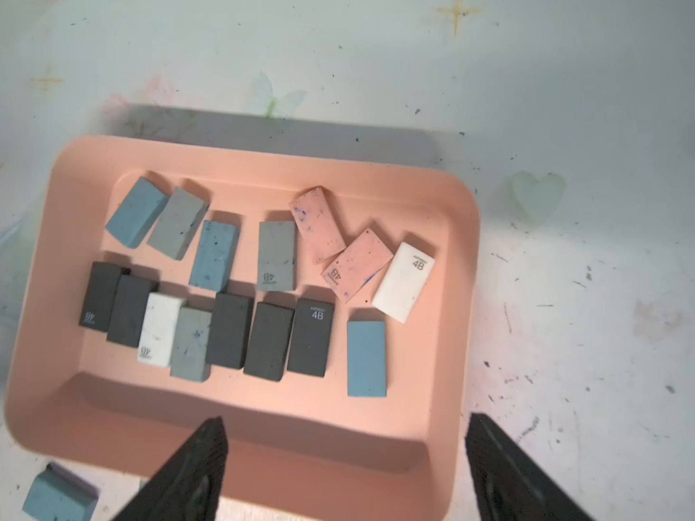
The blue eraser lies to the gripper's right.
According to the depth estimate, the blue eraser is 20.6 centimeters from the camera.
